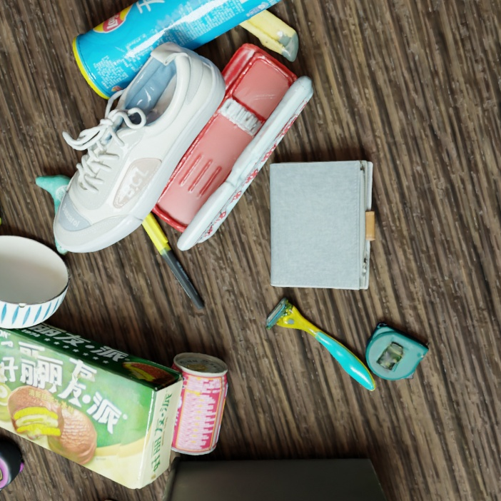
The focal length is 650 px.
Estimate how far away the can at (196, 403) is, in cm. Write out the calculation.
Edge pixels: (200, 352), (199, 455)
Physical size parallel to the image plane ≈ 11.2 cm
Size in pixels = sqrt((200 - 199)^2 + (455 - 352)^2) = 103 px
Depth = focal length * physical size / size in pixels = 650 * 11.2 / 103 = 70.7 cm
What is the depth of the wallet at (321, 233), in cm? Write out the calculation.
Edge pixels: (325, 161), (325, 288)
Physical size parallel to the image plane ≈ 13.1 cm
Size in pixels = 288 - 161 = 127 px
Depth = focal length * physical size / size in pixels = 650 * 13.1 / 127 = 67.0 cm
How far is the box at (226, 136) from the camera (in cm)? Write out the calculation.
Edge pixels: (292, 72), (177, 244)
Physical size parallel to the image plane ≈ 20.6 cm
Size in pixels = sqrt((292 - 177)^2 + (244 - 72)^2) = 207 px
Depth = focal length * physical size / size in pixels = 650 * 20.6 / 207 = 64.7 cm
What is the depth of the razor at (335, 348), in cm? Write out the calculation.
Edge pixels: (272, 309), (371, 390)
Physical size parallel to the image plane ≈ 13.6 cm
Size in pixels = sqrt((371 - 272)^2 + (390 - 309)^2) = 128 px
Depth = focal length * physical size / size in pixels = 650 * 13.6 / 128 = 69.1 cm
